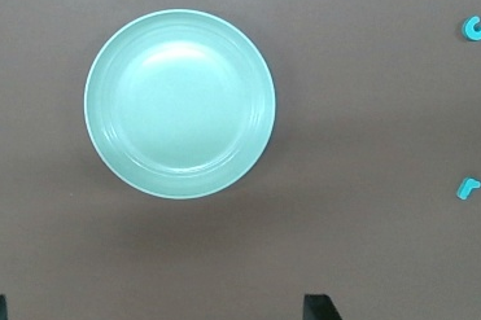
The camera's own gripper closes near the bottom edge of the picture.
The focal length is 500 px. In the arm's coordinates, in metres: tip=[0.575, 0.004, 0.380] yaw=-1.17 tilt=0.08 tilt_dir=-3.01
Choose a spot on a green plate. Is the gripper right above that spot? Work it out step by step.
Green plate: at (179, 102)
Spot straight below the gripper: (185, 116)
Gap right in the image ≈ -0.007 m
Gap up in the image ≈ 0.015 m
Image right, in the arm's axes = (cos(yaw), sin(yaw)) = (cos(-1.17), sin(-1.17)) = (0.390, -0.921)
Image up, in the arm's axes = (-sin(yaw), cos(yaw)) = (0.921, 0.390)
Move = gap right * image right + gap up * image up = -0.007 * (0.390, -0.921) + 0.015 * (0.921, 0.390) = (0.011, 0.012) m
Target = tip + move = (0.575, 0.004) + (0.011, 0.012) = (0.586, 0.016) m
Length of the move = sqrt(0.011^2 + 0.012^2) = 0.016 m
Lined up (within 0.02 m)? 0.016 < 0.02, so yes
